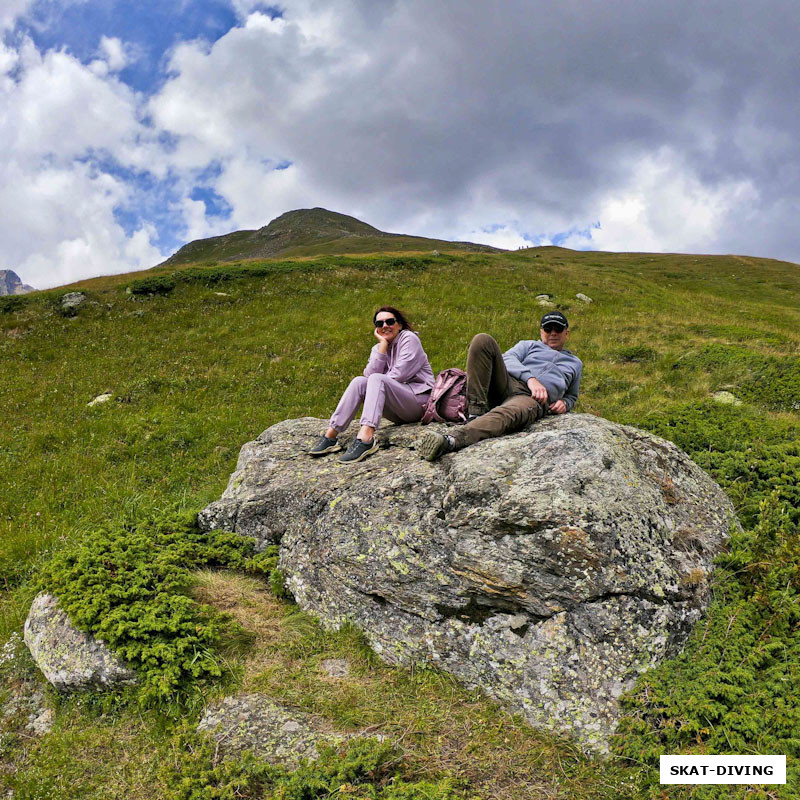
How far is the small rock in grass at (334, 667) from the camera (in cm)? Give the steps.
Edge pixels: (320, 668), (349, 668)
Actual size ≈ 32.8 cm
Apparent size = 349 − 320 = 29 px
Focal length ≈ 490 px
Depth = focal length × actual size ÷ apparent size = 490 × 32.8 ÷ 29 = 554.2 cm
